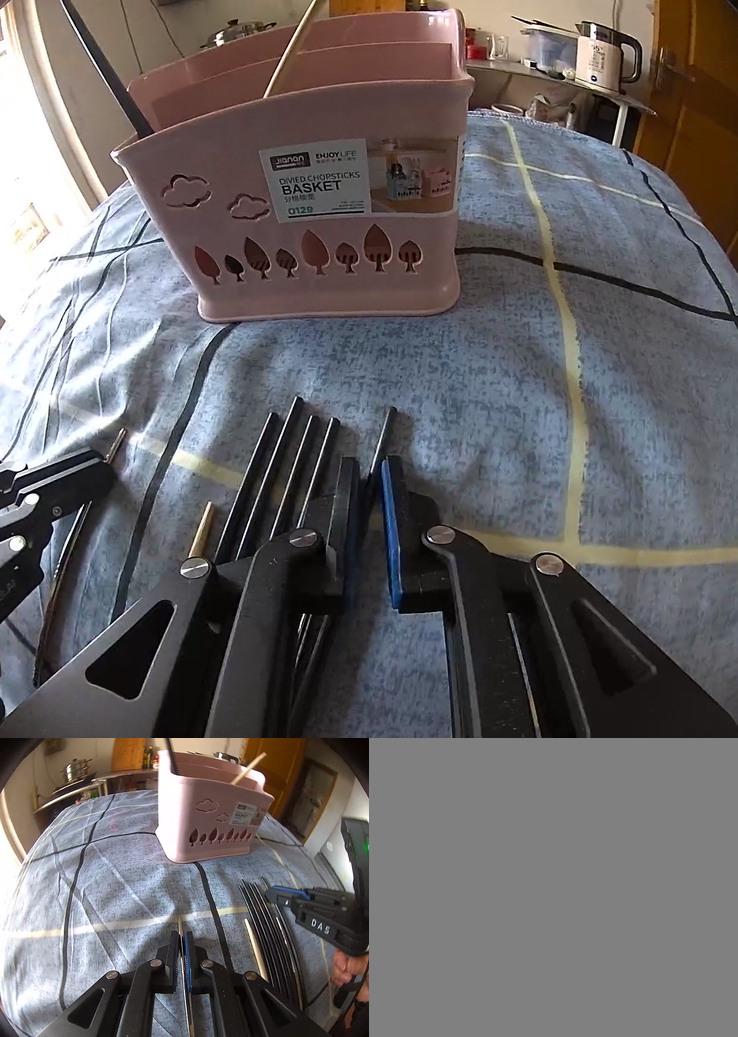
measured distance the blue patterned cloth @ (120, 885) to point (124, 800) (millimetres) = 309
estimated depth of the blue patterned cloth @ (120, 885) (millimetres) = 147
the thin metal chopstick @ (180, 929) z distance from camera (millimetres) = 129
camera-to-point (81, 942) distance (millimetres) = 108
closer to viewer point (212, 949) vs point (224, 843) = point (212, 949)
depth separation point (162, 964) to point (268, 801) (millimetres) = 54
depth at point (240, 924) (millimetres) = 139
